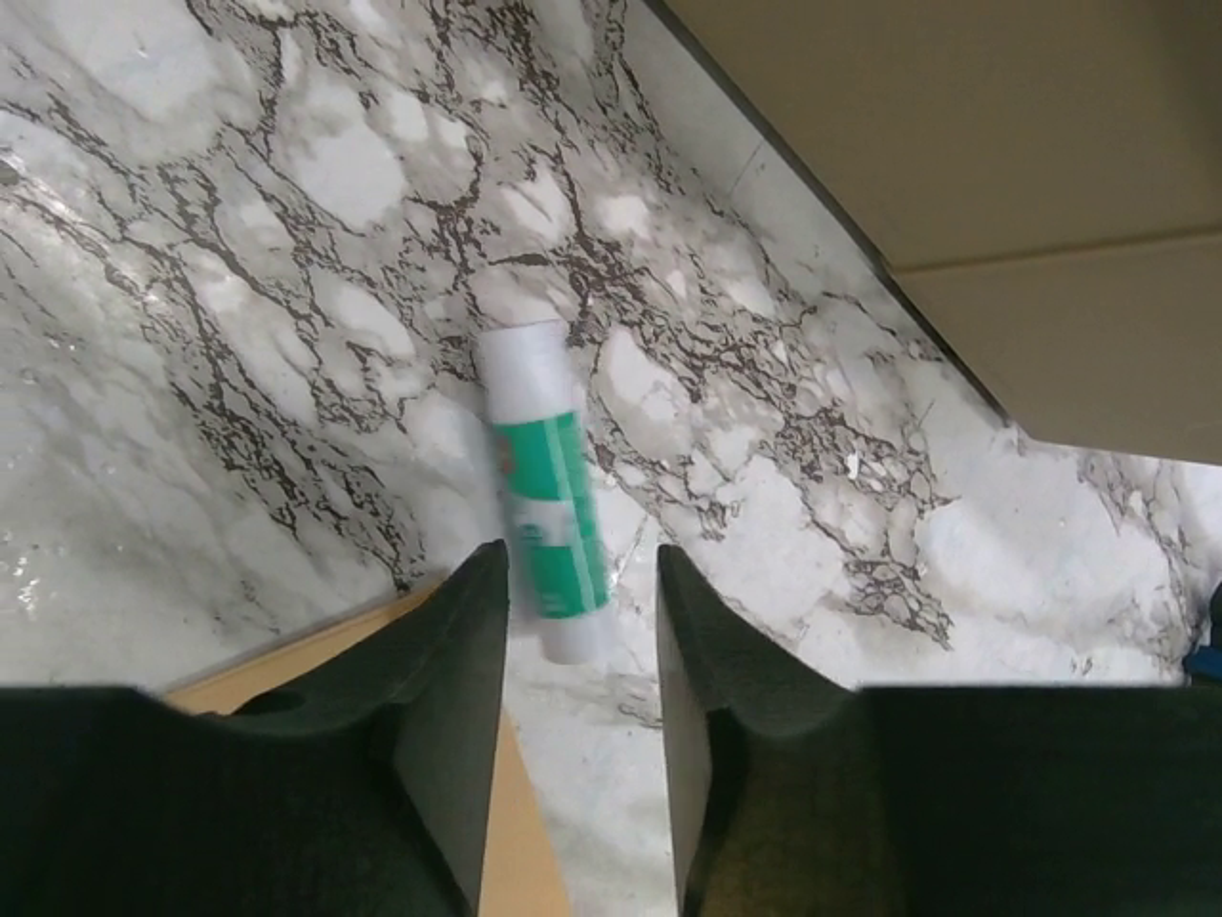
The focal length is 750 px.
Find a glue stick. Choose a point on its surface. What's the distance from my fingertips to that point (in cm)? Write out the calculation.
Where the fingertips would meet: at (583, 563), depth ~ 14.9 cm
Glue stick: at (524, 362), depth ~ 17.9 cm
Forward = object depth - fingertip depth = 17.9 - 14.9 = 3.0 cm
Right of the fingertips ~ -1.6 cm
Down from the fingertips ~ -4.4 cm
Distance = sqrt(forward**2 + right**2 + down**2) = sqrt(3.0**2 + (-1.6)**2 + (-4.4)**2) = 5.6 cm
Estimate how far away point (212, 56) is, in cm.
14.8
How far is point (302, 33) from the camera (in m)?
0.155
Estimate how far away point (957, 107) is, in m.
0.163
